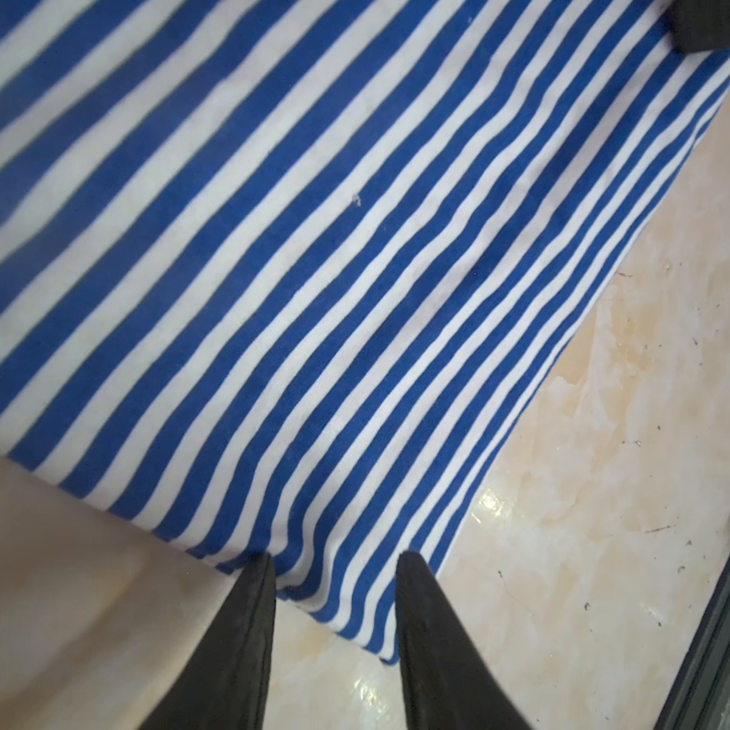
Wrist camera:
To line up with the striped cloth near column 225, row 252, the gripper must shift left.
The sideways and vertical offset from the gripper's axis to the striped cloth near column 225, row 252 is 2.0 cm to the left and 6.7 cm up.
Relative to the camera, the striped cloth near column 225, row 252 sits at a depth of 8.3 cm.
